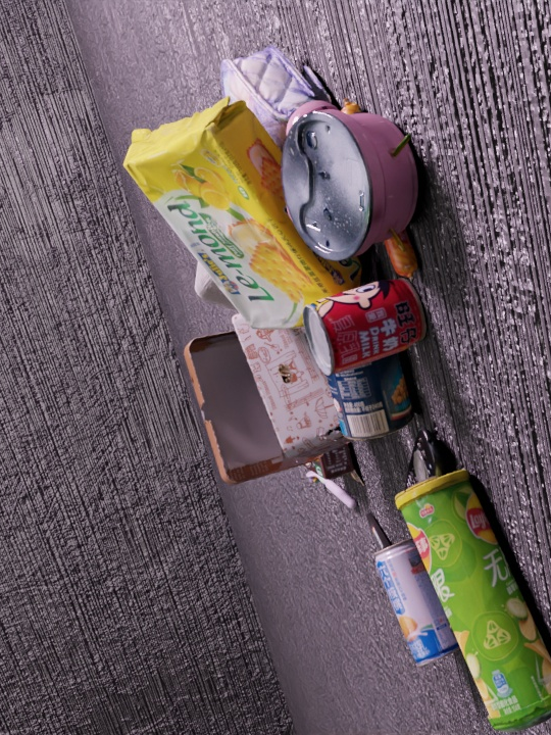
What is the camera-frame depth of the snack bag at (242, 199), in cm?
89.2
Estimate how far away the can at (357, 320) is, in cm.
82.7
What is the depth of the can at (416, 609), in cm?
106.4
